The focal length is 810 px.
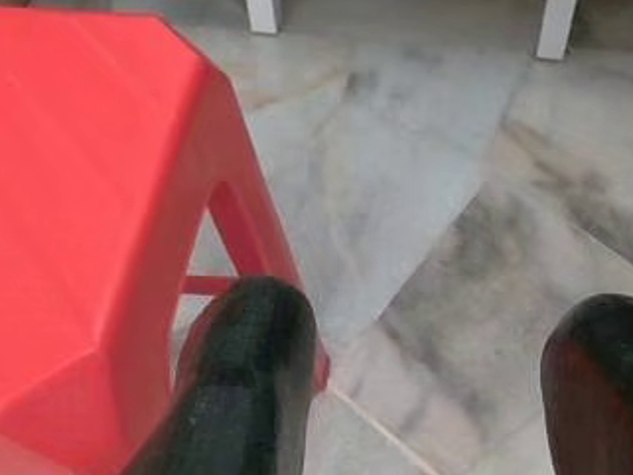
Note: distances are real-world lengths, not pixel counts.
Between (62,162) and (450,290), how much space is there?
0.546 metres

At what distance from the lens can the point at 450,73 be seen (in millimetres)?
1076

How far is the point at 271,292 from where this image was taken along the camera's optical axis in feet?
0.324

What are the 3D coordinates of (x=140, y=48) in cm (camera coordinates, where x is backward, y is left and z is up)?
(-45.2, 9.4, 10.2)

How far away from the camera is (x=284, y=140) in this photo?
40.34 inches

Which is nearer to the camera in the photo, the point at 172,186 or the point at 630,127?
the point at 172,186

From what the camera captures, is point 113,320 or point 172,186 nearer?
point 113,320

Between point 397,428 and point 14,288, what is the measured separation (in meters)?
0.496

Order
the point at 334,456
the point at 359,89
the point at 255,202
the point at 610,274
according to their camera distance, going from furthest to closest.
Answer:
1. the point at 359,89
2. the point at 610,274
3. the point at 334,456
4. the point at 255,202

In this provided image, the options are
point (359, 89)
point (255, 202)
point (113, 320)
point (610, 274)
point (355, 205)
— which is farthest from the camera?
point (359, 89)

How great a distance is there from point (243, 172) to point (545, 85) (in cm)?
64.3

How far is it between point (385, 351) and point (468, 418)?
0.112 metres

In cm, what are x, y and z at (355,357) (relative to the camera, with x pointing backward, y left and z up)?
(-82.6, -4.1, -12.5)

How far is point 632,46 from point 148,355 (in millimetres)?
921

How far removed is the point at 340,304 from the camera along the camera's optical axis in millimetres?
868

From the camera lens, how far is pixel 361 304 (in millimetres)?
865

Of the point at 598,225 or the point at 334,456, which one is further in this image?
the point at 598,225

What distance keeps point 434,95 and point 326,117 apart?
5.69 inches

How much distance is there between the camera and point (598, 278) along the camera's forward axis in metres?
0.855

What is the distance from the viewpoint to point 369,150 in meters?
1.003

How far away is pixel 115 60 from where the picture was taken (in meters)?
0.447

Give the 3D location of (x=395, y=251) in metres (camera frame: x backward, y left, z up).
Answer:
(-0.905, -0.089, -0.016)

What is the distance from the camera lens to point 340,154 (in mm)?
1004
